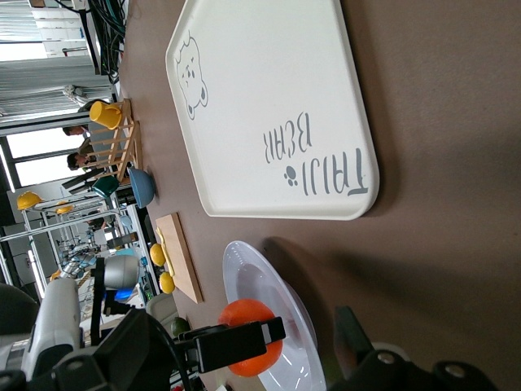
Centering the tool tip on the tray located at (x=263, y=81) calls for a sideways translation of 0.5 inches to the right.
Straight-line range from the fingertips to the orange located at (x=242, y=311): 7.0 inches.
Along the gripper's pointing direction, the plate located at (x=250, y=277) lies ahead of the fingertips by 9.1 inches.
